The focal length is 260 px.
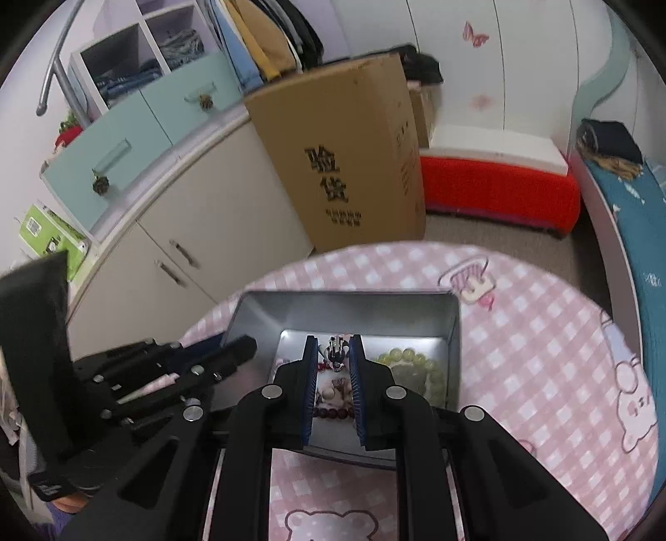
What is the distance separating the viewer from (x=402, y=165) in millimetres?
722

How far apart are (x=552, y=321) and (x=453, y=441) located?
167mm

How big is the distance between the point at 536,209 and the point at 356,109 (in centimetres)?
88.3

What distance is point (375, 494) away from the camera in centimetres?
12.6

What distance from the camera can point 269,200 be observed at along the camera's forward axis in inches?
35.87

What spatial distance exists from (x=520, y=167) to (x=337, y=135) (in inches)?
29.61

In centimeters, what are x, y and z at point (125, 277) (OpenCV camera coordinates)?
(-53.7, -0.4, 49.9)

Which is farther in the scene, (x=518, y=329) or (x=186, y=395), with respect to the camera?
(x=518, y=329)

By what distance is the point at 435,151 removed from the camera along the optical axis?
93.4 centimetres

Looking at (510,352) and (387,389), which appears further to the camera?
(510,352)

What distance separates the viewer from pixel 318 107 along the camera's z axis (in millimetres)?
587

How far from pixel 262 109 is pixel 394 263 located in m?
0.722

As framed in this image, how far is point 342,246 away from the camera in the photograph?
43.10 inches

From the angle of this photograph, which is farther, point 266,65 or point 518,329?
point 266,65

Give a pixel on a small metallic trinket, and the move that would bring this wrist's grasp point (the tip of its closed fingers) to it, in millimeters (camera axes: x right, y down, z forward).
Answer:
[335, 349], offset (0, 16, 58)

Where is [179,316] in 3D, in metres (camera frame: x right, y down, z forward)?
(-0.465, 0.112, 0.669)

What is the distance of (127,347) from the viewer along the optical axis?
5.50 inches

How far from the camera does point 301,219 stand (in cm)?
107.1
